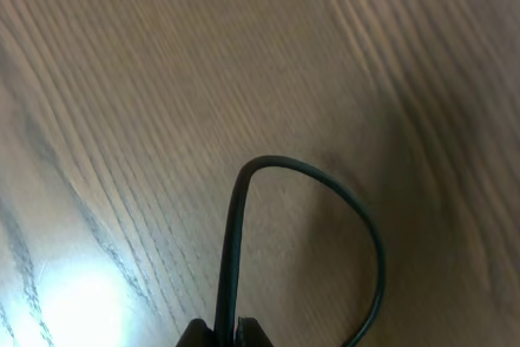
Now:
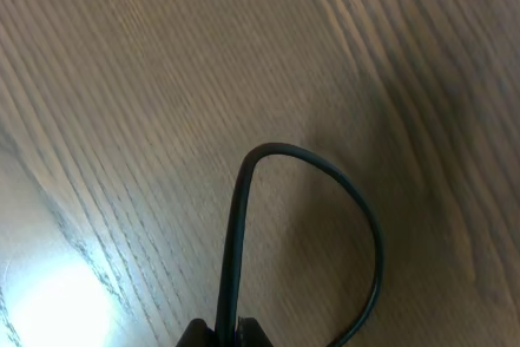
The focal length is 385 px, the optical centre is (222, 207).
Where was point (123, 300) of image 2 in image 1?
[150, 302]
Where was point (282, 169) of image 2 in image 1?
[303, 181]
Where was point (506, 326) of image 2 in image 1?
out of view
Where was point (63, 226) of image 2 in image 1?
[95, 230]
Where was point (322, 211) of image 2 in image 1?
[342, 221]
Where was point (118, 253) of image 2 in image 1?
[147, 257]
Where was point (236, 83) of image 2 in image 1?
[261, 99]
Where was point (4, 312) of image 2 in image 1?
[38, 311]
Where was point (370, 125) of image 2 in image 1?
[388, 140]
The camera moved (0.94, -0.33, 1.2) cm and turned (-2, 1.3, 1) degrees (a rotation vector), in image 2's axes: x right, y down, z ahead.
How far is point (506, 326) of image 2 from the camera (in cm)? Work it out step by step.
In image 1: out of view, so can't triangulate
Depth by eye: about 22.3 cm
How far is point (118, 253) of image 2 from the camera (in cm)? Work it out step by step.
In image 1: (147, 257)
Lens distortion: small
Corrected for the turn = (147, 257) rotated by (2, -1.3, -1) degrees = (139, 245)
Disparity in x = 139 - 118 = 21 px
Pixels from centre = 139 - 222 = -83 px
Depth = (focal length * move right - pixels from centre * move ahead) / disparity = (385 * 0.94 - (-83) * 1.2) / 21 = (361.9 - (-99.6)) / 21 = 461.5 / 21 = 22.0 cm
